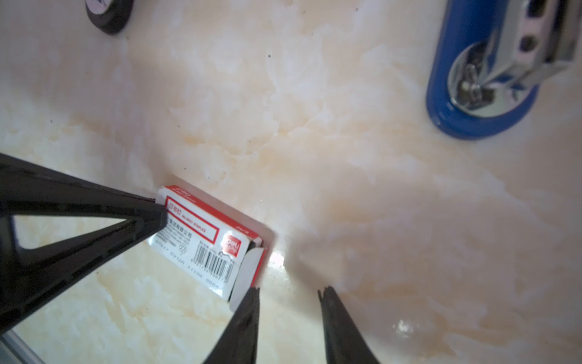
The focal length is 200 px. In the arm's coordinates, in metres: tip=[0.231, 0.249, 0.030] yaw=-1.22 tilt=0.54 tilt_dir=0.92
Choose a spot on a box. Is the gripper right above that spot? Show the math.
Box: pixel (215, 248)
Going straight down, the gripper lands at: (299, 276)
Gap right in the picture ≈ -0.049 m
Gap up in the picture ≈ 0.015 m
Picture right, in the arm's axes = (cos(yaw), sin(yaw)) = (cos(-1.22), sin(-1.22)) = (0.344, -0.939)
Picture up, in the arm's axes = (-sin(yaw), cos(yaw)) = (0.939, 0.344)
Move = gap right × picture right + gap up × picture up = -0.049 × (0.344, -0.939) + 0.015 × (0.939, 0.344) = (-0.003, 0.051) m
Goal = tip + move = (0.231, 0.249) + (-0.003, 0.051) = (0.228, 0.300) m
Distance to move = √((-0.003)² + 0.051²) = 0.051 m
Lined up (within 0.02 m)? 0.051 ≥ 0.02, so no
